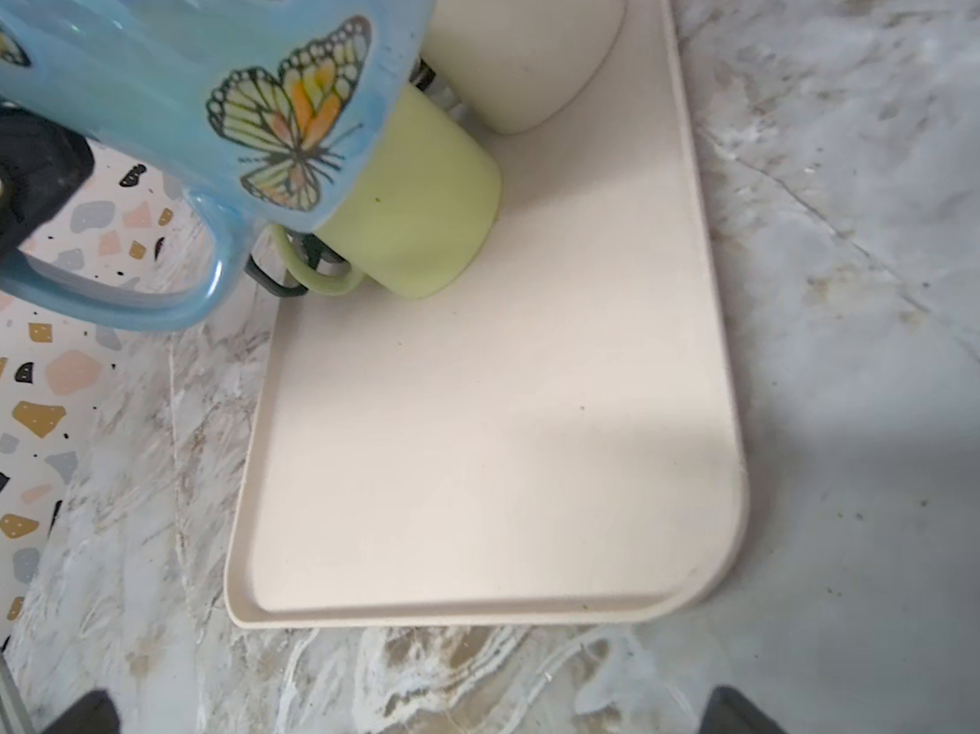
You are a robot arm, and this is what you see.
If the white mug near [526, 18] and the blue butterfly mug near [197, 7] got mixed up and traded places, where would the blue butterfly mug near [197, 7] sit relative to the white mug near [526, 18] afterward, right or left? right
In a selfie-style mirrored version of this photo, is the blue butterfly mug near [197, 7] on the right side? yes
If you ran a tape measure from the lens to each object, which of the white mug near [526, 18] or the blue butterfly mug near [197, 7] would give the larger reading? the white mug
